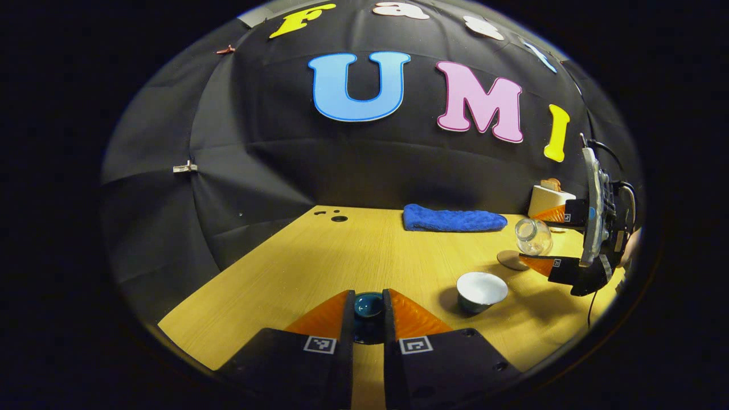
**Question:** So how far away from us is the spot at (x=480, y=246) in this picture? Tell me briefly.
**Answer:** The depth is 15.5 inches.

**Question:** Distance to the spot at (x=343, y=81) exceeds distance to the spot at (x=266, y=294) by how much? Tell me briefly.
**Answer:** Approximately 8.8 inches.

**Question:** Please determine whether the spot at (x=377, y=237) is closer to the camera than the spot at (x=341, y=171). Reply YES or NO.
**Answer:** YES

**Question:** Depth reading at the spot at (x=217, y=139)? Tell me briefly.
**Answer:** Its depth is about 17.1 inches.

